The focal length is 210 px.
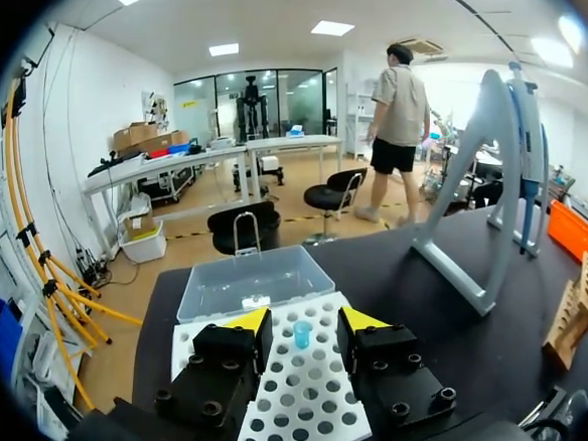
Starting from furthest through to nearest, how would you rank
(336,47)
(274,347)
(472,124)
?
(336,47)
(472,124)
(274,347)

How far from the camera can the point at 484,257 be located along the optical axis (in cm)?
25.5

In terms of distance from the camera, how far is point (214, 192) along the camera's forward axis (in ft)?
9.33

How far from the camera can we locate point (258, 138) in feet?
9.27

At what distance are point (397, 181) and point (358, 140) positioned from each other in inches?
66.62

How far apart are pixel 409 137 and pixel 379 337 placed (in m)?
1.62

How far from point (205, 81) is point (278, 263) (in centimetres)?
587.6

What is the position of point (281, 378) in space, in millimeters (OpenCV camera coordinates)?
(-8, 87, 95)

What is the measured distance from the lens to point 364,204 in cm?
224.7

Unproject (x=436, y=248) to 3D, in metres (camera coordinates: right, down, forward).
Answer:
(0.215, 0.040, 0.271)

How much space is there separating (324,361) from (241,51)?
5.25 meters

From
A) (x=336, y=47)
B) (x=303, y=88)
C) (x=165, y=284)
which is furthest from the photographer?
(x=303, y=88)

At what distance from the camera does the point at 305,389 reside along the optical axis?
0.293 ft

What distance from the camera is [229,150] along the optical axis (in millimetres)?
1422

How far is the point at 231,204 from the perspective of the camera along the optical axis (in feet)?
6.38

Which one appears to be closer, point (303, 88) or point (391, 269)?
point (391, 269)

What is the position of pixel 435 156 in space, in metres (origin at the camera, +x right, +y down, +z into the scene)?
(3.034, -1.426, 3.752)

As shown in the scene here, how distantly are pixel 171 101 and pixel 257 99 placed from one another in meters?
3.24

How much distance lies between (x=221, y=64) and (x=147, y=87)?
219.1 cm

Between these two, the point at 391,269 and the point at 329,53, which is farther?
the point at 329,53

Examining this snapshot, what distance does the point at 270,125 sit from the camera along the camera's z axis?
5.21 metres

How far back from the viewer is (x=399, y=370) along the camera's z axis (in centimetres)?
5.7

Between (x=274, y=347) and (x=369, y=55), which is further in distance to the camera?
(x=369, y=55)
